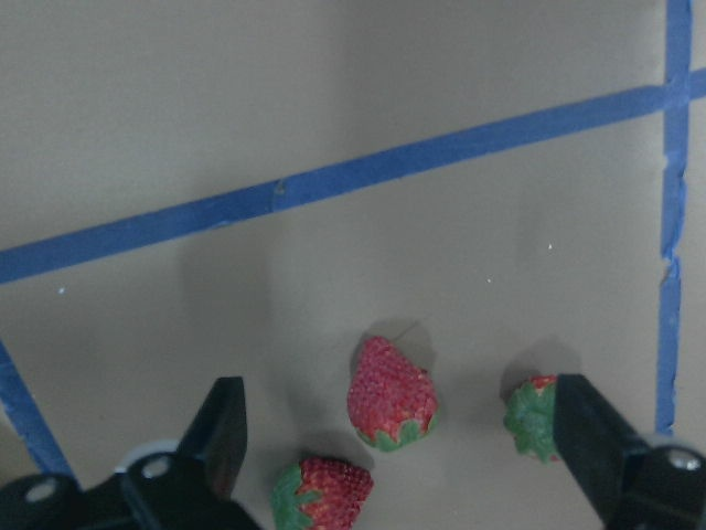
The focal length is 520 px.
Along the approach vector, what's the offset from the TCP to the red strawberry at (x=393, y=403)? About 0.6 centimetres.
